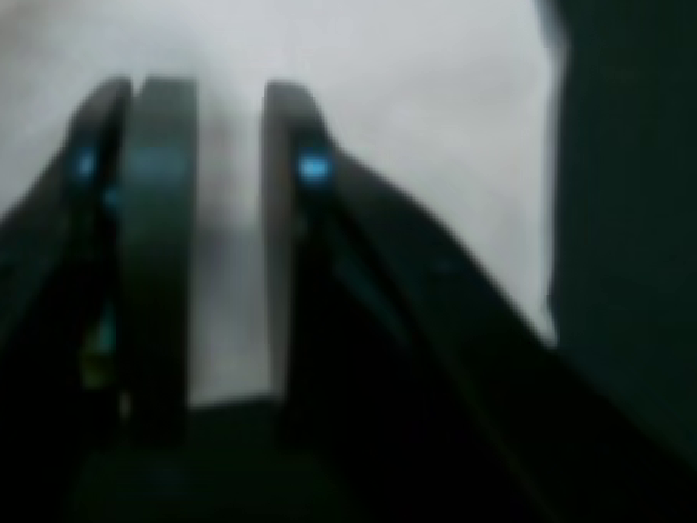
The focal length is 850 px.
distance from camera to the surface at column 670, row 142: 16.9 cm
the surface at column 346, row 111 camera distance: 16.3 cm
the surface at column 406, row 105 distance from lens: 16.4 cm
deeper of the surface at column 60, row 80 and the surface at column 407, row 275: The surface at column 60, row 80
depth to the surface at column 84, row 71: 15.7 cm
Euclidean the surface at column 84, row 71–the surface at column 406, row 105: 6.3 cm
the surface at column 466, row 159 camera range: 16.7 cm
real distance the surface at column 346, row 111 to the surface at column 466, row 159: 2.5 cm
